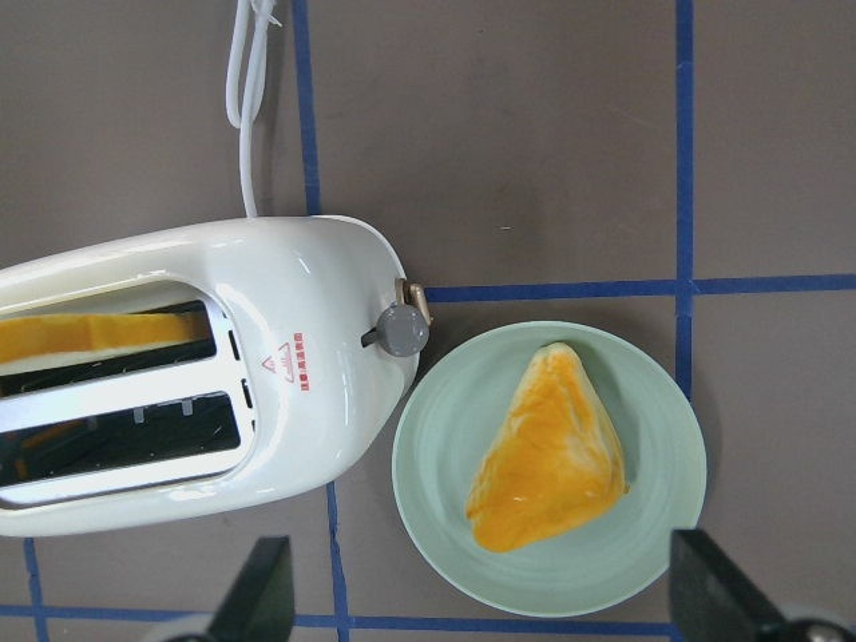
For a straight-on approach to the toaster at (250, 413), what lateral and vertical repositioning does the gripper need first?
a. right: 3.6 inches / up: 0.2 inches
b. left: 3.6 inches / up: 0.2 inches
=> b
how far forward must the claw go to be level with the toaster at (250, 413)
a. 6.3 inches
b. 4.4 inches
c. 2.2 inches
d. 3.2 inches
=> b
